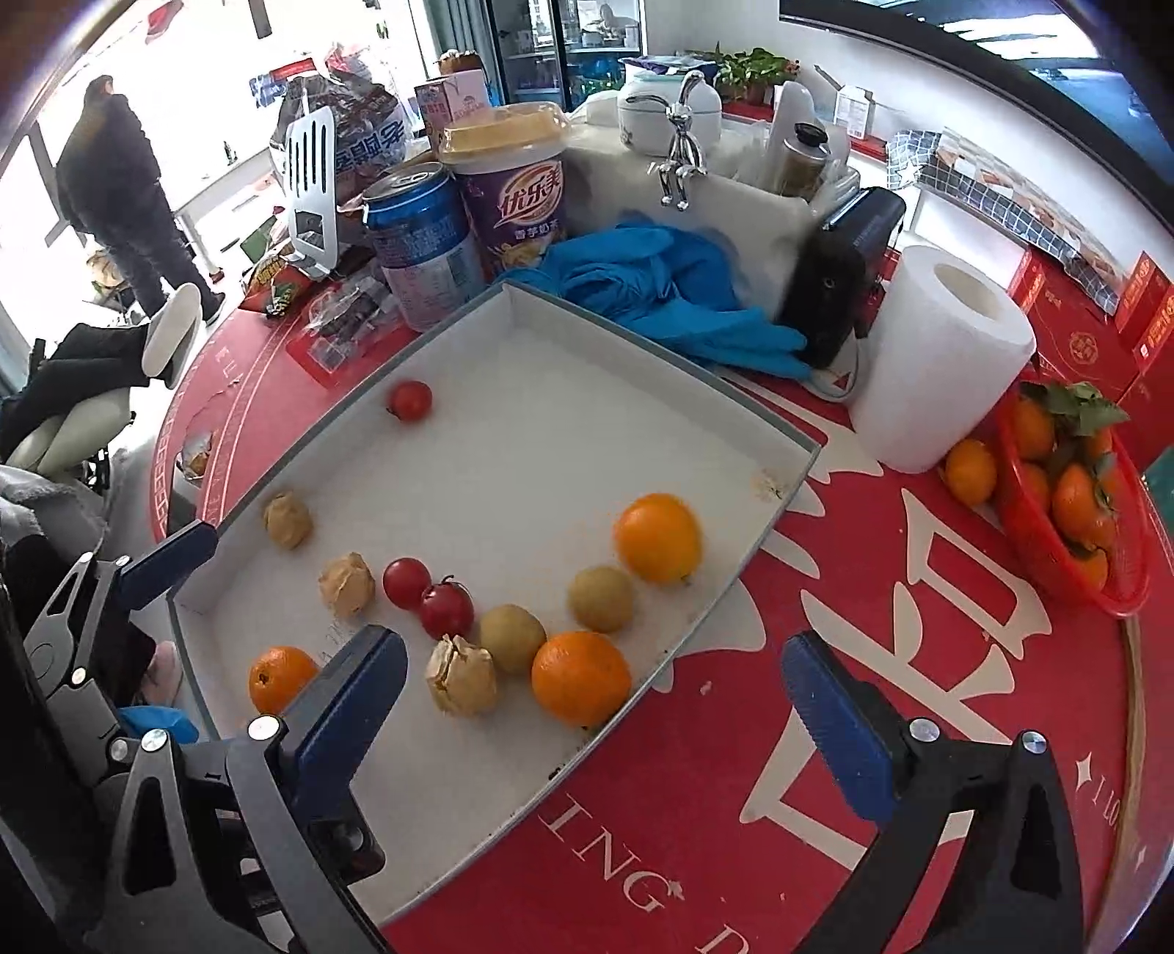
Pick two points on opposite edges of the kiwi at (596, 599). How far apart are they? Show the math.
True size ~ 2.5 cm
Edge pixels: (567, 599), (635, 599)
Size in the image = 635 - 567 = 68 px
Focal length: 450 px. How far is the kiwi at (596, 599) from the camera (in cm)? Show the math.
Depth = focal length * true size / size in the image = 450 * 2.5 / 68 = 16.5 cm
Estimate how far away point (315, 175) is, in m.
0.213
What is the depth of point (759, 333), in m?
0.216
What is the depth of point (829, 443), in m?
0.213
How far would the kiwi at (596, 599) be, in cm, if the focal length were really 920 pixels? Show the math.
Depth = focal length * true size / size in the image = 920 * 2.5 / 68 = 33.8 cm
